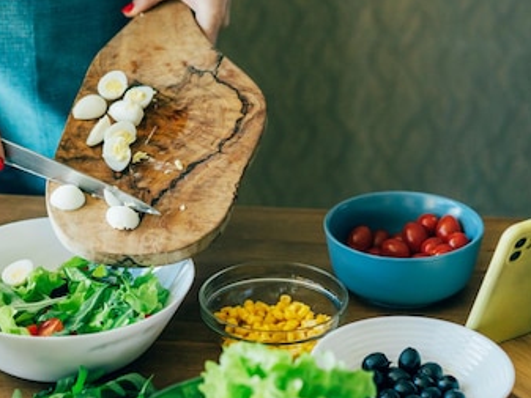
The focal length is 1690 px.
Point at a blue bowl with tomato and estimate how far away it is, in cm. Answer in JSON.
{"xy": [404, 246], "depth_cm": 165.3}
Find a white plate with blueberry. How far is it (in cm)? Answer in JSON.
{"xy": [426, 368], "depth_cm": 146.6}
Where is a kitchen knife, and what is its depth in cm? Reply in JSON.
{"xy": [30, 162], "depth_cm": 163.4}
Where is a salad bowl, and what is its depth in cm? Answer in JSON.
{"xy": [57, 346], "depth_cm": 147.3}
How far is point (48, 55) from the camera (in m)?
1.939
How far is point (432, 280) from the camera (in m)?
1.600
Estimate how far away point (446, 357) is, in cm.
151.6
